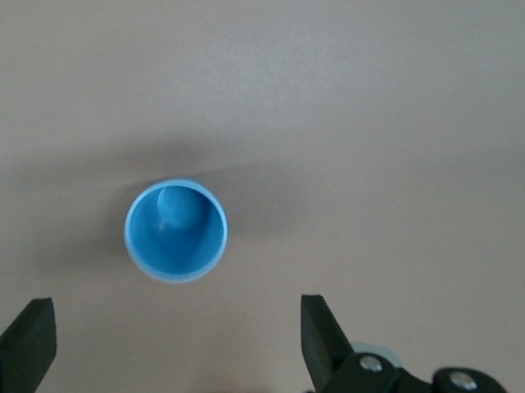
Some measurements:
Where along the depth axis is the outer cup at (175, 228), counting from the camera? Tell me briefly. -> About 43.8 centimeters.
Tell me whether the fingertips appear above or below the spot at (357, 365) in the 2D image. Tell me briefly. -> The fingertips appear above the spot at (357, 365) in the 2D image.
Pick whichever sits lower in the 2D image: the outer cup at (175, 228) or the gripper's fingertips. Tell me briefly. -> In the 2D image, the gripper's fingertips appear lower than the outer cup at (175, 228).
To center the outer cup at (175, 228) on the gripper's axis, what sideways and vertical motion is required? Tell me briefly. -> Move the gripper 1.8 centimeters left and 5.2 centimeters down.
